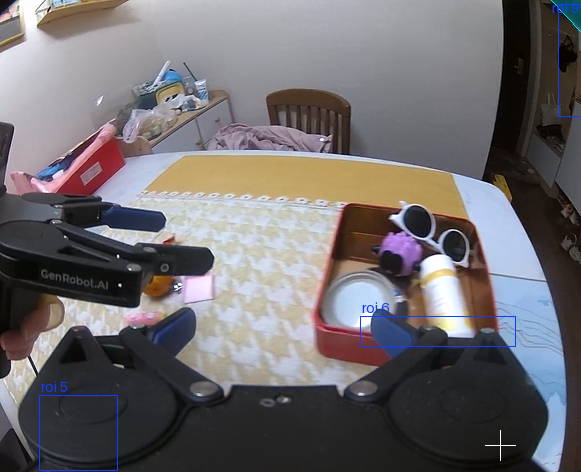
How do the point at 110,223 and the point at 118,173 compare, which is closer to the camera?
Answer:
The point at 110,223.
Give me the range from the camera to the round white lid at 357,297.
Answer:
27 cm.
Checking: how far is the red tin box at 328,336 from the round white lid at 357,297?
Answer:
6 cm.
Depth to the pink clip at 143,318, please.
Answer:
30 cm.
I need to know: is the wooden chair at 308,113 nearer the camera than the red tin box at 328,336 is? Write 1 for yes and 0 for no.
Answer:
0
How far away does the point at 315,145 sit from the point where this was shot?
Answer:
93 cm.
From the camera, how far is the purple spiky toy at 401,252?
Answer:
29 cm.
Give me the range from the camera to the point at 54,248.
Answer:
9 cm.
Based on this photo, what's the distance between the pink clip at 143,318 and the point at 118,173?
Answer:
64 cm.
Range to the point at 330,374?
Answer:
25 cm.
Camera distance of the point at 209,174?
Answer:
58 cm.
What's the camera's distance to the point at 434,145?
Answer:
106 cm.
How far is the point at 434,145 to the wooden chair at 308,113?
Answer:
61 cm.
